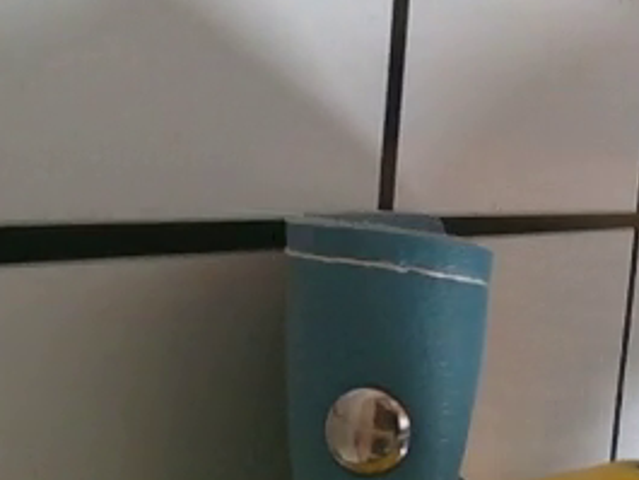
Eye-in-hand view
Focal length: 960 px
1. Compute the norm of the vector from the silver snap seen at (370, 430) to point (18, 83). Measure in centimetres. Roughly is fine. Use a full sentence.
A string stretched from the silver snap seen at (370, 430) to point (18, 83) would measure 4 centimetres.
2. please estimate depth for the silver snap seen at (370, 430)
Measure in centimetres. Roughly is fine. Use a full sentence.
The range from the camera to the silver snap seen at (370, 430) is 7 centimetres.
3. Checking: how far is point (18, 83) from my camera right now in centimetres? Roughly is fine. Use a full sentence.
As far as I can tell, point (18, 83) is 9 centimetres from the camera.
4. the depth at point (133, 266) in centimetres? Roughly is fine. Tell me briefly.
The camera sees point (133, 266) at a depth of 10 centimetres.
5. Which is the closer of the two, point (259, 442) or point (80, 469)? Use a full sentence.
From the camera's viewpoint, the closer of point (259, 442) and point (80, 469) is point (80, 469).
6. How do point (230, 278) and point (637, 206) compare, which is closer to the camera? Use a full sentence.
Measured from the camera, the closer of point (230, 278) and point (637, 206) is point (230, 278).
